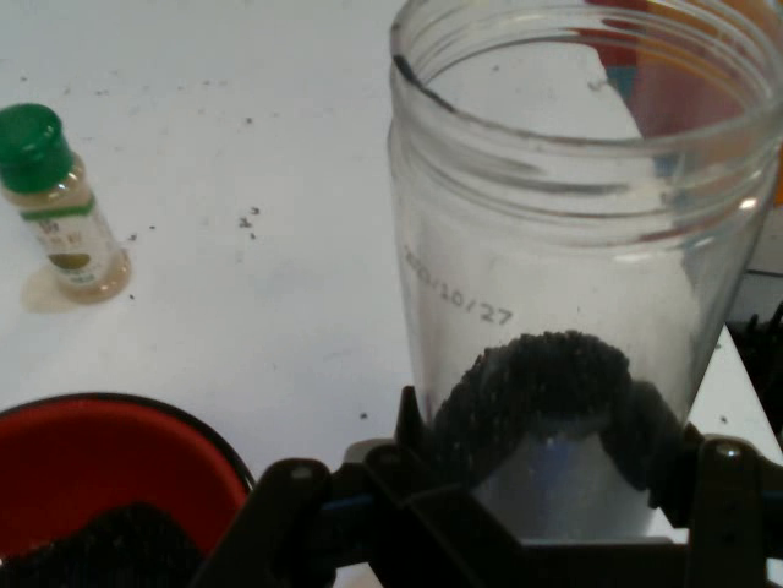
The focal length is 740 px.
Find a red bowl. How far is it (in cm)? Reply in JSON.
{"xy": [82, 456], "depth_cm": 29.0}
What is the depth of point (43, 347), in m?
0.375
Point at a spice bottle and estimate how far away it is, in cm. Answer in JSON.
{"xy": [42, 174], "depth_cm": 32.6}
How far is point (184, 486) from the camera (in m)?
0.286
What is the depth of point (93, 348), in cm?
37.3
